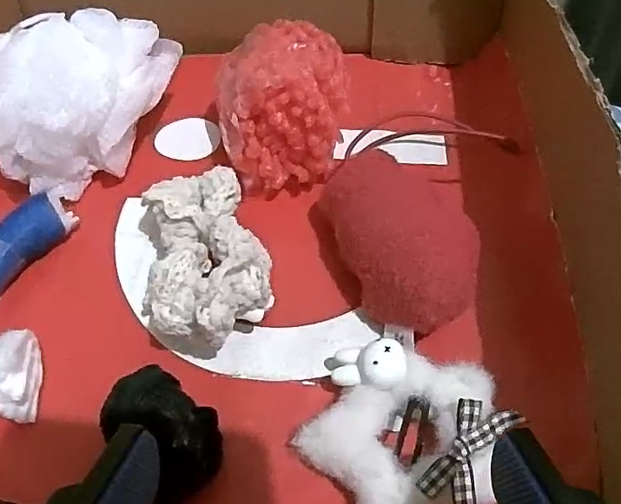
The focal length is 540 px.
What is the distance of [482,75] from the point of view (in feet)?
0.85

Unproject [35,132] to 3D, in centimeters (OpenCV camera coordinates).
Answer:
(-11.1, -5.0, 19.4)

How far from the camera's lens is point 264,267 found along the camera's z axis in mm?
167

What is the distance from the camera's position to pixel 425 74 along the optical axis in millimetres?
276

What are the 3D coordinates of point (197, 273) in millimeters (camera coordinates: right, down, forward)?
(-35, 7, 165)

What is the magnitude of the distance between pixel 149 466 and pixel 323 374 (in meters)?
0.08

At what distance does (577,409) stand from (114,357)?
150 millimetres

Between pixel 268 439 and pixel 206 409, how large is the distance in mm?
24

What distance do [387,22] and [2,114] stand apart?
0.19 metres

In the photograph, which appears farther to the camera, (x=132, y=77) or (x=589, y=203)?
(x=132, y=77)

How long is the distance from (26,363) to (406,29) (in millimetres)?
239

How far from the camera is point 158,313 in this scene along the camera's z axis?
15.8cm

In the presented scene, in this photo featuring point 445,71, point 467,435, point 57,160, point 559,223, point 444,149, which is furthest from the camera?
point 445,71

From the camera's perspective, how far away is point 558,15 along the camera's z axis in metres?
0.17

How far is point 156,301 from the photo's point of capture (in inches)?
6.27

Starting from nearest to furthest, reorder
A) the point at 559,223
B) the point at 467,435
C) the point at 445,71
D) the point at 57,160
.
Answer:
the point at 467,435
the point at 559,223
the point at 57,160
the point at 445,71

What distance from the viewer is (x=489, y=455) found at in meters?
0.14

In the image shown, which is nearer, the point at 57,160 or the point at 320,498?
the point at 320,498

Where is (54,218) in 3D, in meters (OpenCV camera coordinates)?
(-0.100, -0.015, 0.193)

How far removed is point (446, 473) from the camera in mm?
136

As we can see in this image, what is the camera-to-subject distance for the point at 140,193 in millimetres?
222

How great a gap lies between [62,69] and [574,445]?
223 mm

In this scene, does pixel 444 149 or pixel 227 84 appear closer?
pixel 227 84
